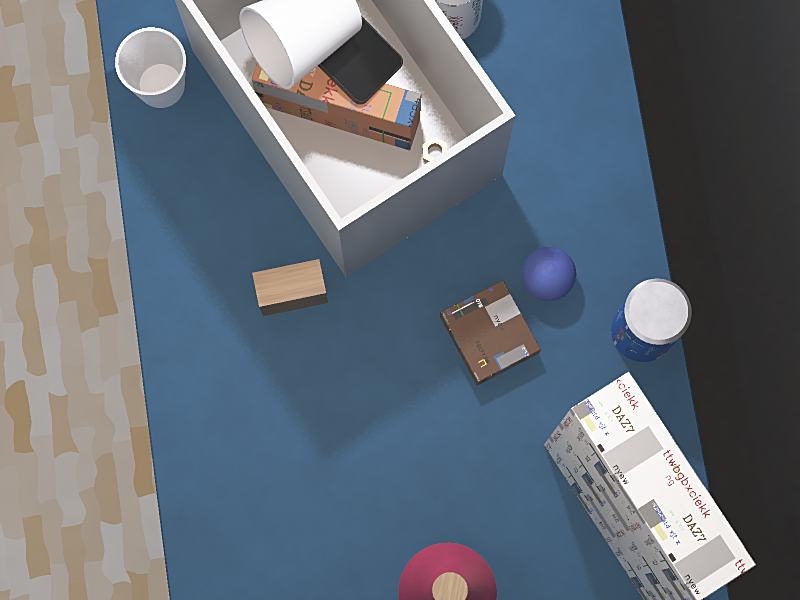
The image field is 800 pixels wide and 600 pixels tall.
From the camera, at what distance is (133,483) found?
2.46 metres

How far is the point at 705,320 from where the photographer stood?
7.527 ft

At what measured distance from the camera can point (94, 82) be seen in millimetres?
2565

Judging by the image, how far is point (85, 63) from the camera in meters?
2.57

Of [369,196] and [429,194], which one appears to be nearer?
[429,194]

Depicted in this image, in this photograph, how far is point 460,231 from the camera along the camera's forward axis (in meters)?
1.88

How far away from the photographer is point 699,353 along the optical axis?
236.7 centimetres

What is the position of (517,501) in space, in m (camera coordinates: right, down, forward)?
(0.121, 0.208, 1.826)

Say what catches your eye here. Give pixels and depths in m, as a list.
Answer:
- cup (152,66): 1.909 m

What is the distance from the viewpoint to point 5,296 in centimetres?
250.6

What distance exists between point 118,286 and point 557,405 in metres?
0.88

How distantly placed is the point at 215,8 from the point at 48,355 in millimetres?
824

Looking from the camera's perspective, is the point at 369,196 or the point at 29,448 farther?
the point at 29,448

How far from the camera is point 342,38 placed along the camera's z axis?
1753mm

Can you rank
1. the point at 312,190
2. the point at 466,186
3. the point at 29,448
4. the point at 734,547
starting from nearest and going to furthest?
the point at 734,547, the point at 312,190, the point at 466,186, the point at 29,448

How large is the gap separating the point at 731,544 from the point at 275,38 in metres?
0.68

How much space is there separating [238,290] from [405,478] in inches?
10.42

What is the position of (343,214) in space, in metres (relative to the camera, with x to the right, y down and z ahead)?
(-0.060, -0.091, 1.880)
